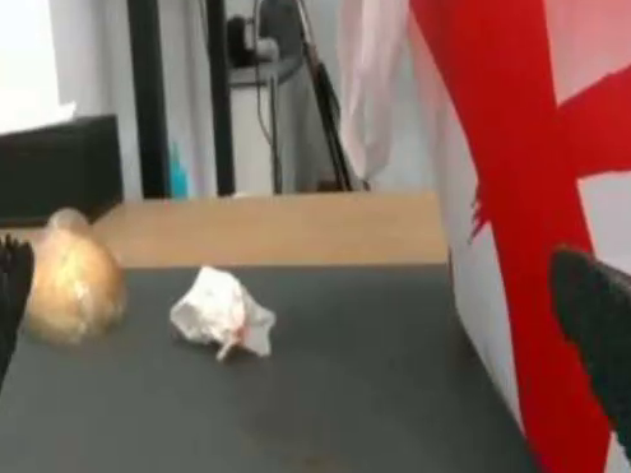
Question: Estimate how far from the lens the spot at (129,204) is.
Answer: The depth is 86.0 centimetres.

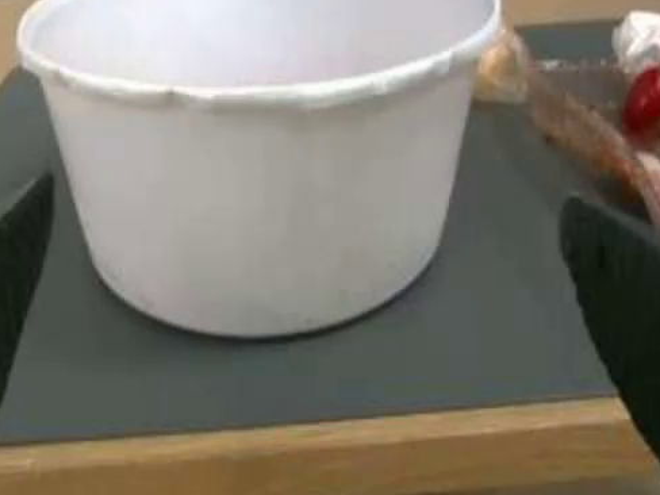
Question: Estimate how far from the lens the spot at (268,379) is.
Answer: The depth is 27.8 centimetres.

